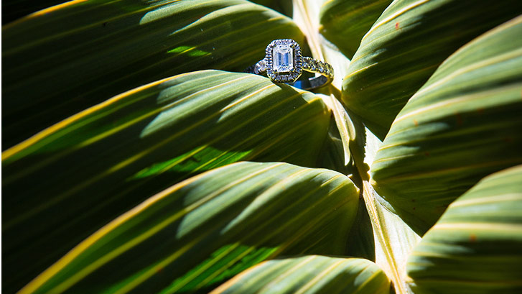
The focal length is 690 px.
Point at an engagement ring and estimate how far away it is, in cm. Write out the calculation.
Location: (292, 65)
Edge pixels: (261, 59), (332, 77)
Size in pixels = sqrt((332 - 261)^2 + (77 - 59)^2) = 73 px
Physical size ≈ 2.0 cm
Distance from the camera = focal length * physical size / size in pixels = 690 * 2.0 / 73 = 18.9 cm
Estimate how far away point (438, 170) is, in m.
0.147
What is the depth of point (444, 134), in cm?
14.3
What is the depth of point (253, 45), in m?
0.183
